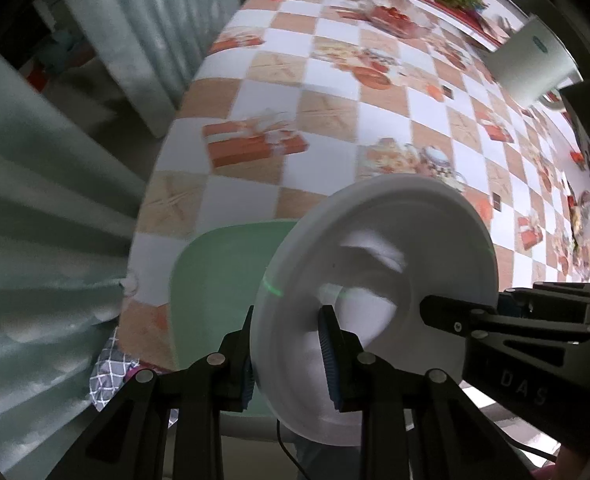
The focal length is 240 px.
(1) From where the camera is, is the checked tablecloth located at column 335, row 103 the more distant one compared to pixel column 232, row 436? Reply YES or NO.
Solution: NO
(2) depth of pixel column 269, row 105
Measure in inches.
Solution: about 8.6 inches
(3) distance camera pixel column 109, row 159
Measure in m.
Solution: about 0.435 meters
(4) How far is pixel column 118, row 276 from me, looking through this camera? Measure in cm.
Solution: about 59.2 centimeters
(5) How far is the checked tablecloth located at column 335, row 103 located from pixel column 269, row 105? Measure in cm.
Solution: about 7.0 centimeters
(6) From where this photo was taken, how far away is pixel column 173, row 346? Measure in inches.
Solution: about 6.9 inches
